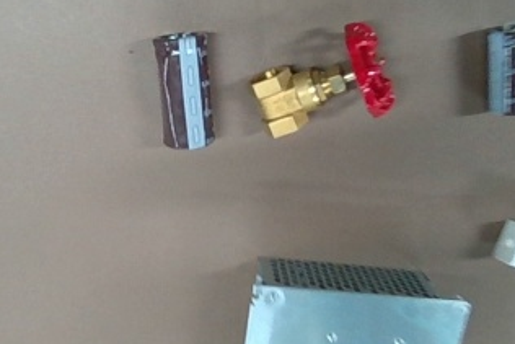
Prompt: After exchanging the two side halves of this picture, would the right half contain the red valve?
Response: No.

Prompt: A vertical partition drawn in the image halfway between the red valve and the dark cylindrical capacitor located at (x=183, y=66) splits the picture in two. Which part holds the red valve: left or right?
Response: Right.

